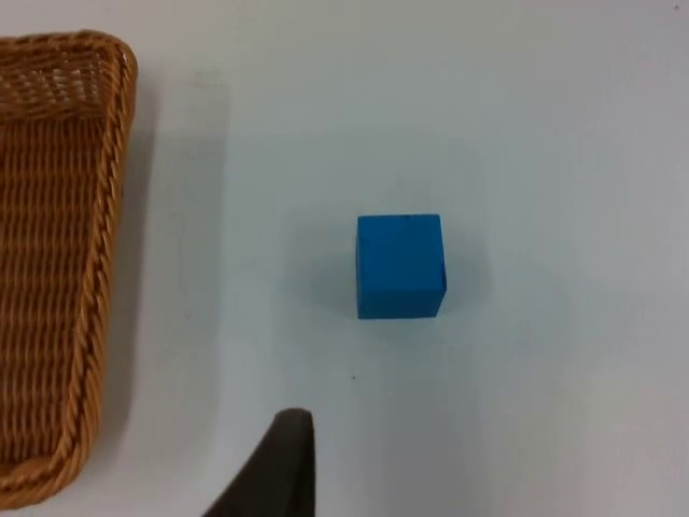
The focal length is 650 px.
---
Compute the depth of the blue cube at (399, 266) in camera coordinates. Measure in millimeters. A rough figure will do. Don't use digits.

three hundred seventy-six millimetres

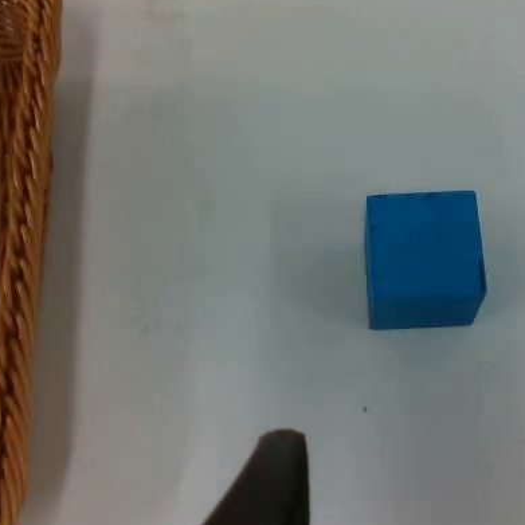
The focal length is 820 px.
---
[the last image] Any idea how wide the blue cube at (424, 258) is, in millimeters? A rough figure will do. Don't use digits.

fifty-one millimetres

